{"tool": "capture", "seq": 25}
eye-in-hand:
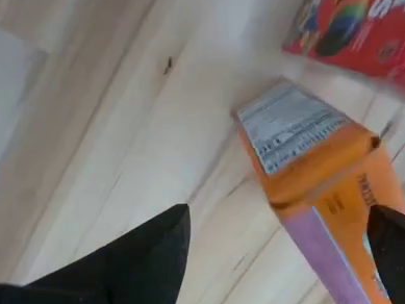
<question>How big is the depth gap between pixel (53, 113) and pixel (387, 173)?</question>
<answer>0.098 metres</answer>
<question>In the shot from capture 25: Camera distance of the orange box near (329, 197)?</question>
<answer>0.101 metres</answer>
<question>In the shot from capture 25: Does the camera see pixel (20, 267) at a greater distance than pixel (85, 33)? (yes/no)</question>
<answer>yes</answer>
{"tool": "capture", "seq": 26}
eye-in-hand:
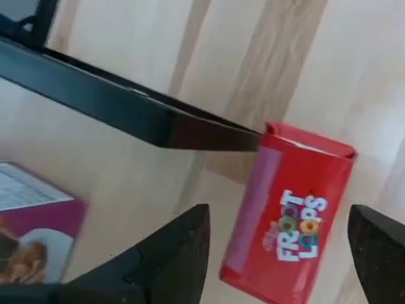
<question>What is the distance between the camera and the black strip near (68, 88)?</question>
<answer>0.109 metres</answer>
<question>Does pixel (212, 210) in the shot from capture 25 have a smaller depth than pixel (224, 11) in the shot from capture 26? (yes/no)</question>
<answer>yes</answer>
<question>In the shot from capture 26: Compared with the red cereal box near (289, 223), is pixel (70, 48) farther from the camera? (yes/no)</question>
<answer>yes</answer>
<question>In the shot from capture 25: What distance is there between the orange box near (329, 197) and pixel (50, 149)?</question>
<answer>0.164 metres</answer>
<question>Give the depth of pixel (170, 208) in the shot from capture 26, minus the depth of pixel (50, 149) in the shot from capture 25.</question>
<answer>0.086 metres</answer>
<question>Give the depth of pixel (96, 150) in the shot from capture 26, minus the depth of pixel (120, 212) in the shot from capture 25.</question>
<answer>0.098 metres</answer>
